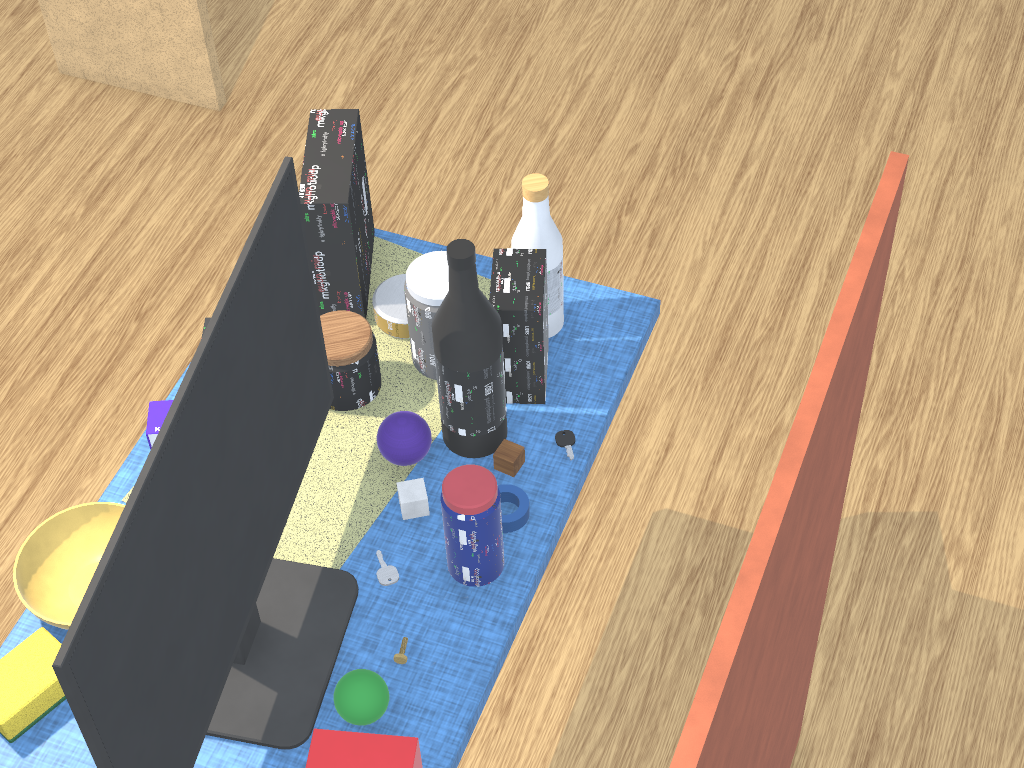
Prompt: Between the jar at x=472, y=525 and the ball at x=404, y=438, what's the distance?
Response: roughly 0.6 ft

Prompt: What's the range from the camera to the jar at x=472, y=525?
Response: 5.8 ft from the camera.

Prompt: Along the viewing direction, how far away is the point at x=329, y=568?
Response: I'd say 6.2 ft.

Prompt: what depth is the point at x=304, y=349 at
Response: The camera is 6.0 ft from the point at x=304, y=349.

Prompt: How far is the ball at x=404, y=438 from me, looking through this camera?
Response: Approximately 6.3 ft.

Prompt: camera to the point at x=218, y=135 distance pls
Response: That's 12.5 ft.

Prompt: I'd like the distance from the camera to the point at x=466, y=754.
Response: Depth: 9.2 ft.

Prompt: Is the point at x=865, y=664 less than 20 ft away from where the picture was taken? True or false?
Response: true

